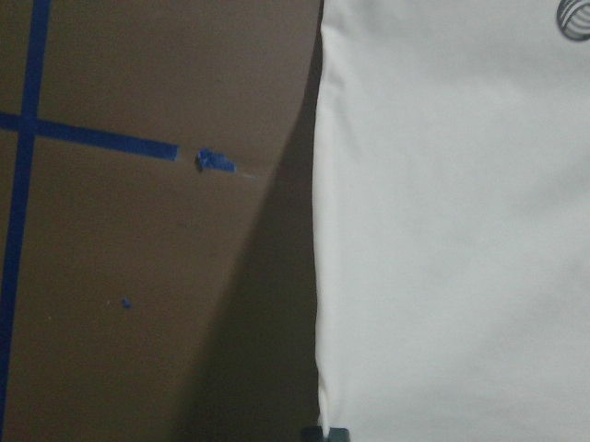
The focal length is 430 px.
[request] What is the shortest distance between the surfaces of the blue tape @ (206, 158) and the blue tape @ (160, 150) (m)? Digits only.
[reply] 0.011
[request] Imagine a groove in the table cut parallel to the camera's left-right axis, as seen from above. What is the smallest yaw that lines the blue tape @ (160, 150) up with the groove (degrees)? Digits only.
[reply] 11
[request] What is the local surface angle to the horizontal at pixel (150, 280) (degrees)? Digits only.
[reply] 0
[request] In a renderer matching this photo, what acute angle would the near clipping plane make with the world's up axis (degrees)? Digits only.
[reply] 82
